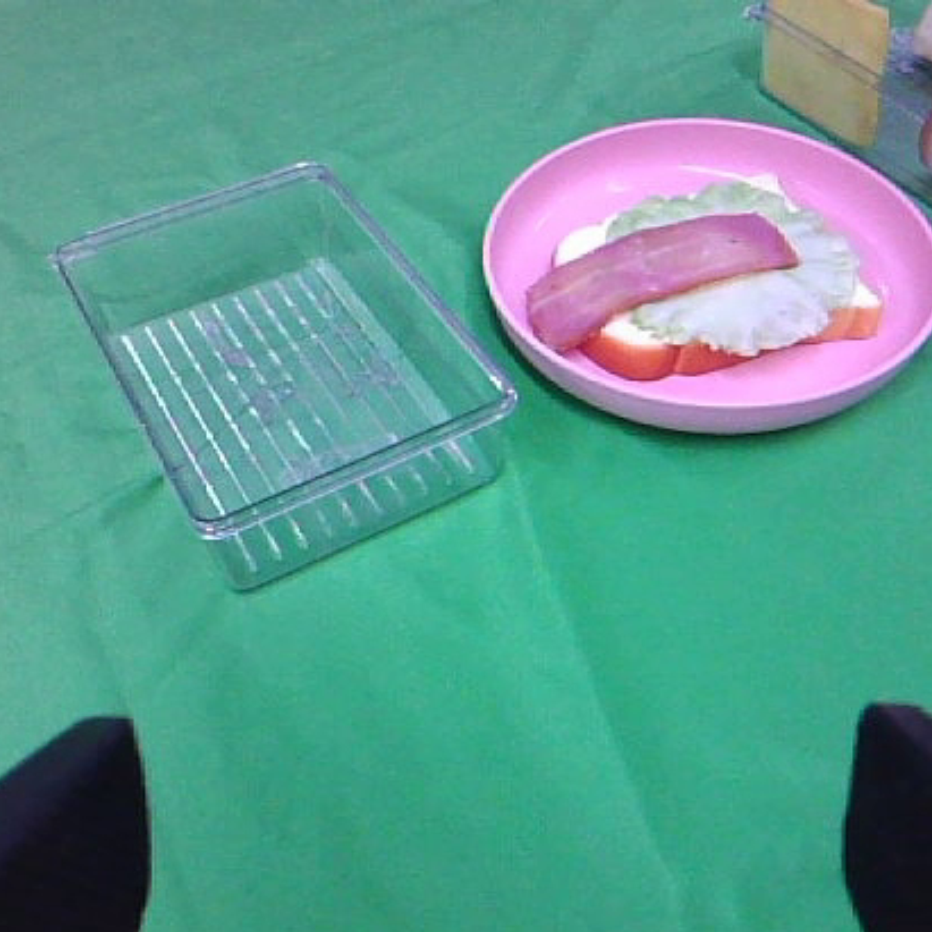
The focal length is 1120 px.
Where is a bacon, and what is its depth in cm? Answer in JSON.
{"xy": [670, 259], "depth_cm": 51.0}
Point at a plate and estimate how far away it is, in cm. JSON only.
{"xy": [599, 175], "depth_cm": 58.2}
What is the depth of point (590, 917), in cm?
35.4
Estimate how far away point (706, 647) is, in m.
0.42
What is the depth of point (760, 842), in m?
0.37
